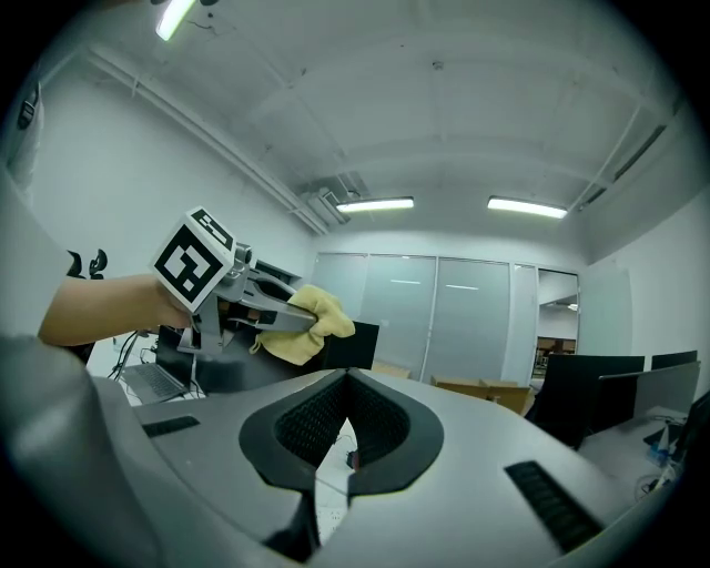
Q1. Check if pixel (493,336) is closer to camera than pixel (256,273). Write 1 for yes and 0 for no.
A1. 0

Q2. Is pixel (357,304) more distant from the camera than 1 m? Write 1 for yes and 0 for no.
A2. 1

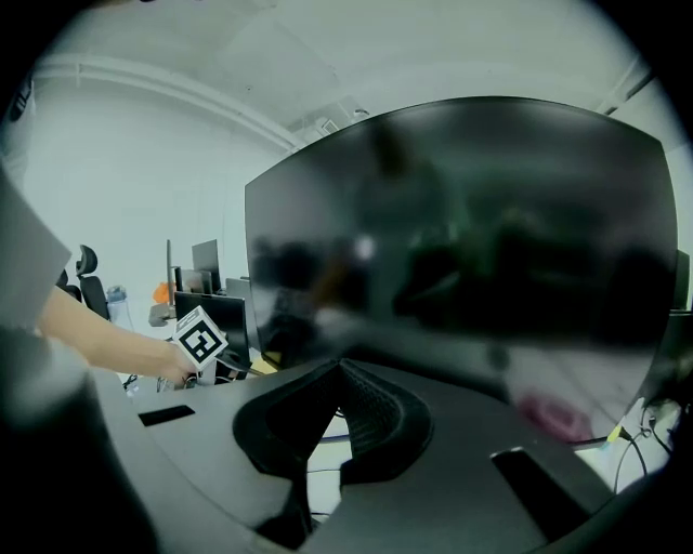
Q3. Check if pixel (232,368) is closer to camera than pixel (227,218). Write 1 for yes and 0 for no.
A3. 1

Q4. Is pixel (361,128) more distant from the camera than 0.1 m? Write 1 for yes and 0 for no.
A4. 1

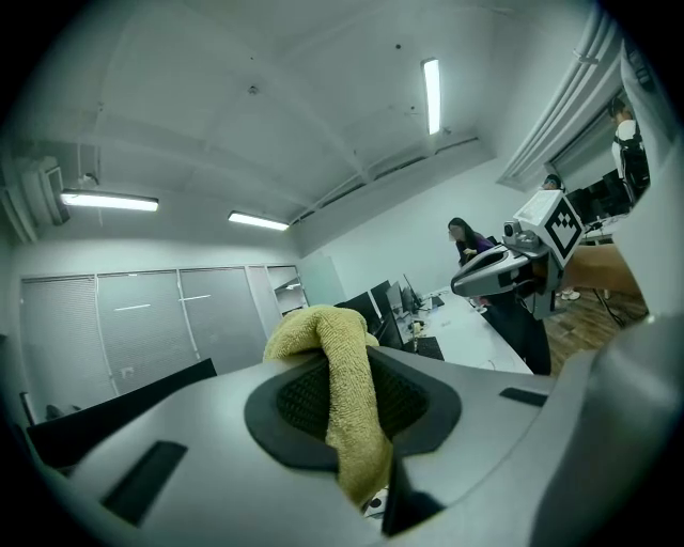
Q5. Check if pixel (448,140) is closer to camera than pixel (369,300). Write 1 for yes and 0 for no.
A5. 0

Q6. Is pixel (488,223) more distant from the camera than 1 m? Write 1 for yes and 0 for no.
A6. 1

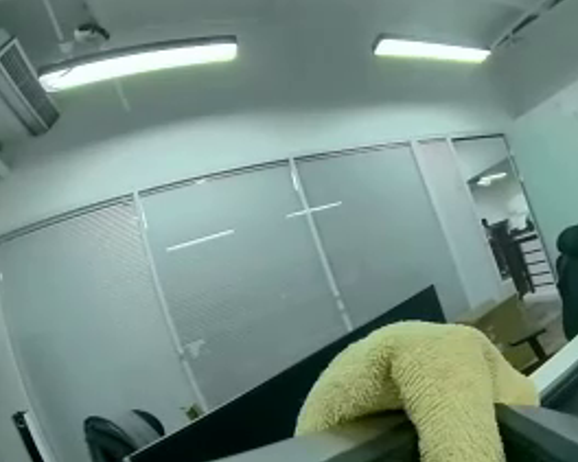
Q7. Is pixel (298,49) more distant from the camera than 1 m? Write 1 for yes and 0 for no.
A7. 1

